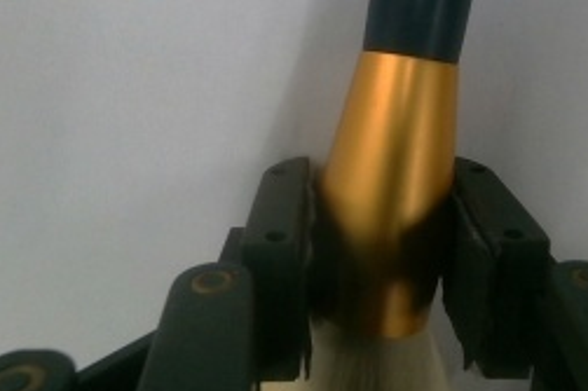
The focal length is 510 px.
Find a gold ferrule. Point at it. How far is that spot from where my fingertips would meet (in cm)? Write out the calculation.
Where the fingertips would meet: pixel (372, 195), depth ≈ 11.2 cm
Gold ferrule: pixel (385, 181), depth ≈ 7.3 cm
Forward = object depth − fingertip depth = 7.3 − 11.2 = -3.9 cm
Right of the fingertips ≈ -0.2 cm
Down from the fingertips ≈ -0.4 cm
Straight-line distance = √(forward² + right² + down²) = √((-3.9)² + (-0.2)² + (-0.4)²) = 3.9 cm
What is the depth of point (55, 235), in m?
0.108
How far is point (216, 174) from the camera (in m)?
0.105
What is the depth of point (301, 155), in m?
0.104
